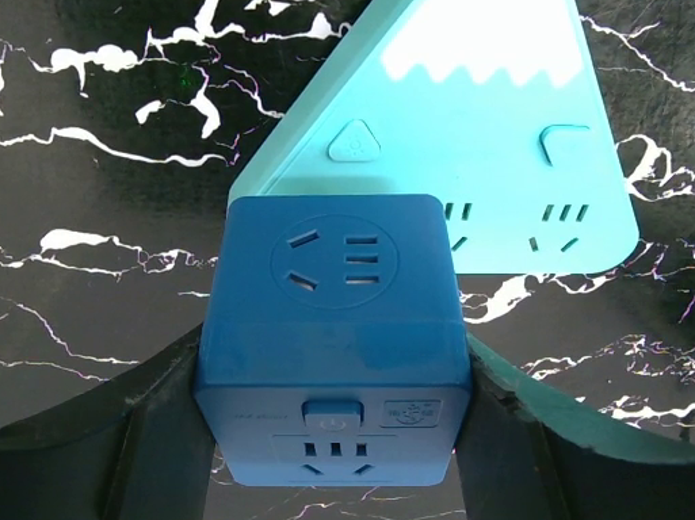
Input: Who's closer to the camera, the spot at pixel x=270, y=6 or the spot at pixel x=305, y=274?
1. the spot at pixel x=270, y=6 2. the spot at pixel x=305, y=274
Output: 2.
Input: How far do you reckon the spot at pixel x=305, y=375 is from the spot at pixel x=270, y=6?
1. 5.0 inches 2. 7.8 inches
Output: 1.
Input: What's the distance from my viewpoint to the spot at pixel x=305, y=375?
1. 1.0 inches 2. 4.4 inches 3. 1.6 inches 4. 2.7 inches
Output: 2.
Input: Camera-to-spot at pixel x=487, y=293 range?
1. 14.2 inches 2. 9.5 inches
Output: 2.
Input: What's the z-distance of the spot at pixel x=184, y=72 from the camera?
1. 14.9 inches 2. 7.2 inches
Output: 2.
